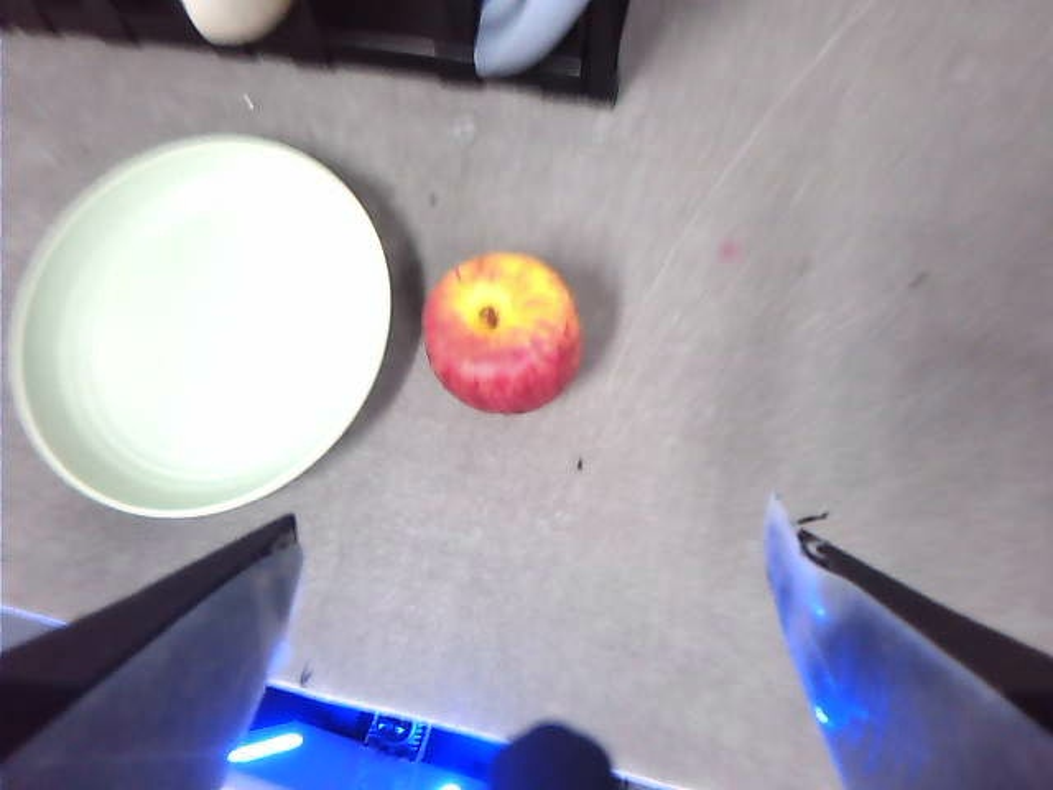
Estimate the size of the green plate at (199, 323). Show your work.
Physical size ≈ 20.2 cm
Opposite edges: (54, 472), (342, 183)
Size in the image = √((342 − 54)² + (472 − 183)²) = 408 px
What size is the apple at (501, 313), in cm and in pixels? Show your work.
Physical size ≈ 7.1 cm
Opposite edges: (498, 252), (508, 413)
Size in the image = √((508 − 498)² + (413 − 252)²) = 161 px
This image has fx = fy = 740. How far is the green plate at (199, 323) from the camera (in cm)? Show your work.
Depth = focal length × physical size ÷ size in the image = 740 × 20.2 ÷ 408 = 36.6 cm
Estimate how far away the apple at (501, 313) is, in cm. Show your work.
Depth = focal length × physical size ÷ size in the image = 740 × 7.1 ÷ 161 = 32.6 cm
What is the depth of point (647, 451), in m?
0.36
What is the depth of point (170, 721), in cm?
8.3
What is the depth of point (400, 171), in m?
0.41
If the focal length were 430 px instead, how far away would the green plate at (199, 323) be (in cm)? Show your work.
Depth = focal length × physical size ÷ size in the image = 430 × 20.2 ÷ 408 = 21.3 cm
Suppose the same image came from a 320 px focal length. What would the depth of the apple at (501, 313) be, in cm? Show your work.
Depth = focal length × physical size ÷ size in the image = 320 × 7.1 ÷ 161 = 14.1 cm
